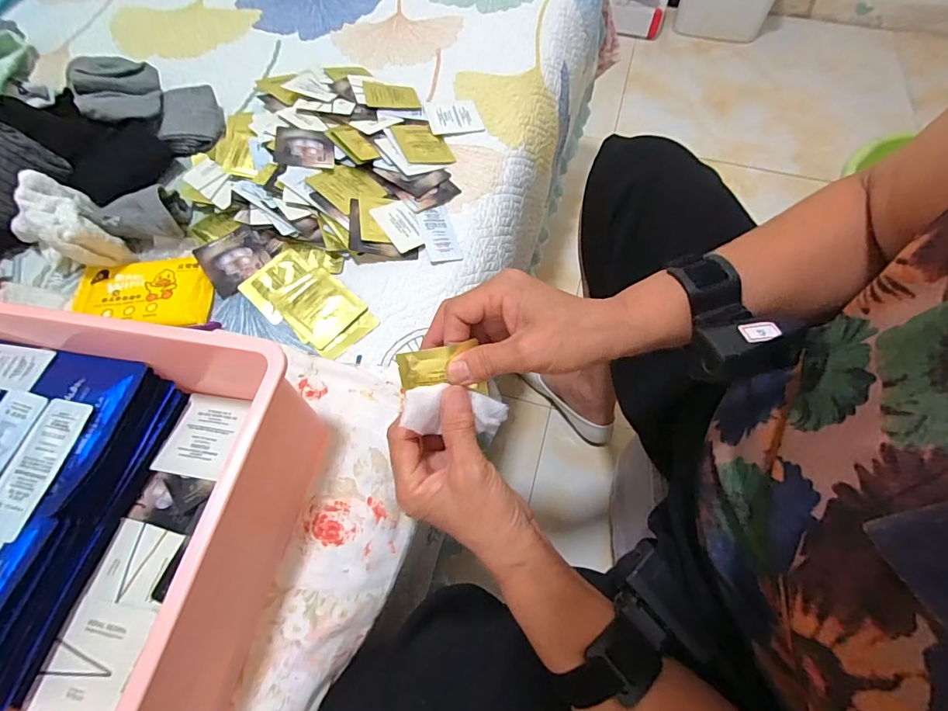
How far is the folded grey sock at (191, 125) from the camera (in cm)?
54.2
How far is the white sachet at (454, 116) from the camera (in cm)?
56.2
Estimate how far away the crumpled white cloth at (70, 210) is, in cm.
43.6
